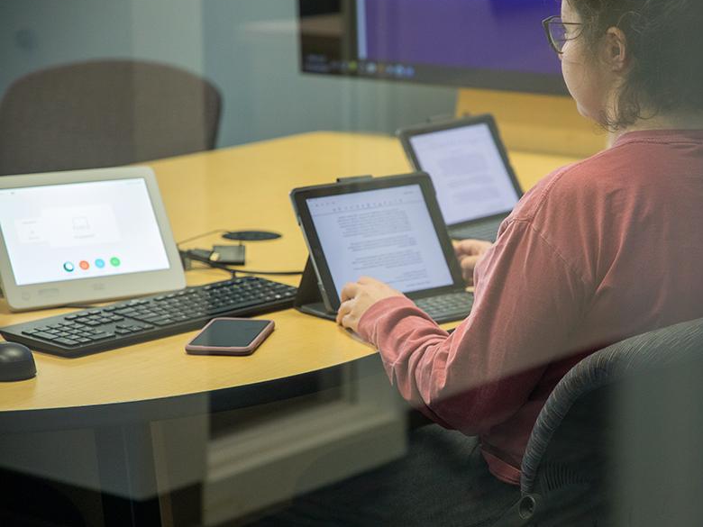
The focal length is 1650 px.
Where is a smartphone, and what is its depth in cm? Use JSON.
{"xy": [231, 336], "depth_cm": 231.1}
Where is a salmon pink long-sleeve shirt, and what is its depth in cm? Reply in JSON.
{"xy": [588, 276], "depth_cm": 202.9}
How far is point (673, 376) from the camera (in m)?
1.83
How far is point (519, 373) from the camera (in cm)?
208.7
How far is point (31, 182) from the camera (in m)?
2.51
